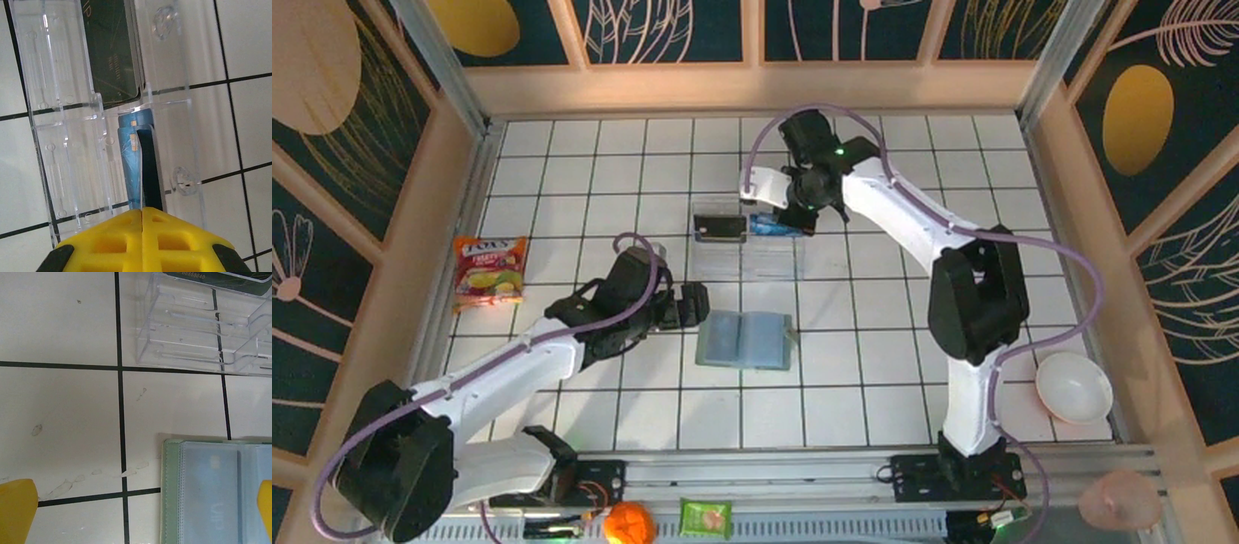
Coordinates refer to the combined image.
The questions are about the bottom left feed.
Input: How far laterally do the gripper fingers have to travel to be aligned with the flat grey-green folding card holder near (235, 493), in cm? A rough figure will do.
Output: right by 8
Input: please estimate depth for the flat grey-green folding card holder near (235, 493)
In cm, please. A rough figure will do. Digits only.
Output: 19
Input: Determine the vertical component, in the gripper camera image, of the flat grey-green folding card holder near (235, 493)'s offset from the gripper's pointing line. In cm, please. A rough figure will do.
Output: down by 8
